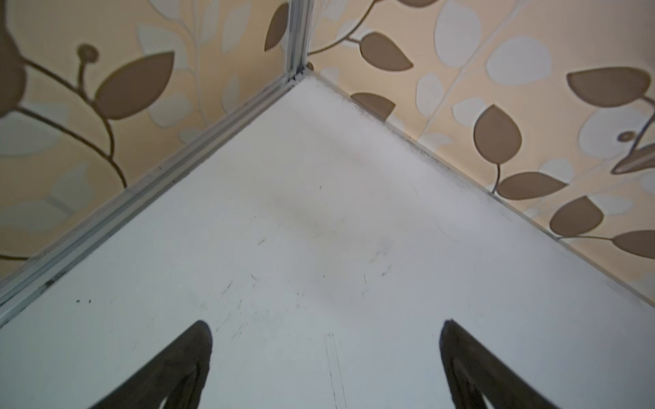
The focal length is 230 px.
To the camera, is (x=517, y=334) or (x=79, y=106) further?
(x=517, y=334)

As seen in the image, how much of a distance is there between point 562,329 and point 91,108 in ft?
2.36

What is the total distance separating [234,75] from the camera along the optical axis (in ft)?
1.35

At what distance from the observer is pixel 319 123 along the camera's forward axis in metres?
0.45

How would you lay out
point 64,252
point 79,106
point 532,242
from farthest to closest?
1. point 532,242
2. point 64,252
3. point 79,106

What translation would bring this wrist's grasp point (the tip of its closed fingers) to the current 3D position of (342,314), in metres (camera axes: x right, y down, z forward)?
(0.021, 0.086, 0.207)

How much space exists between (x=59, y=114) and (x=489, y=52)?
0.56 meters

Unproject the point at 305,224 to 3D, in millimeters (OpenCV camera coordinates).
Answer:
(-33, 28, 345)

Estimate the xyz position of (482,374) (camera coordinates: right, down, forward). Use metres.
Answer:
(0.047, 0.048, 0.068)

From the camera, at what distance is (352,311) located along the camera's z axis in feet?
1.00

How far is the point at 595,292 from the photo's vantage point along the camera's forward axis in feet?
1.39

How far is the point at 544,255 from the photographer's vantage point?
1.421 feet

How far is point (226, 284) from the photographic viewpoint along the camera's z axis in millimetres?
285

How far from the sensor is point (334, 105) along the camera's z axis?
47.9 centimetres

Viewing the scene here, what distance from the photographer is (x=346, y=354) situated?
0.28 meters

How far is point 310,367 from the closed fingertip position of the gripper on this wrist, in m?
0.22

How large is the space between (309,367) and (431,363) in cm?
16.3

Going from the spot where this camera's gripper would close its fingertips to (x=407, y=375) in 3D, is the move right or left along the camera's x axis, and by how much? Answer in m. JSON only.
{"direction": "right", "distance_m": 0.102}

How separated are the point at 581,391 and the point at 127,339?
601 mm

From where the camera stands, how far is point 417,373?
11.45 inches

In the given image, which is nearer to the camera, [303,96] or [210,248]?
[210,248]

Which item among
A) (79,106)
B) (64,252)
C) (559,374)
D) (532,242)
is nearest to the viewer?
(79,106)

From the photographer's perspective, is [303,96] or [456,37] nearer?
[456,37]

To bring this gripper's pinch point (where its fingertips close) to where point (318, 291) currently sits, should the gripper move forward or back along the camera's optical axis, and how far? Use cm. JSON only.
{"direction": "forward", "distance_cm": 21.3}

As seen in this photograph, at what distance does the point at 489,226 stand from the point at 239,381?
46.4 centimetres

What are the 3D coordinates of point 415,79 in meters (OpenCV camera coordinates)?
(0.168, -0.221, 0.432)

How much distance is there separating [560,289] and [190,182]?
64.2cm
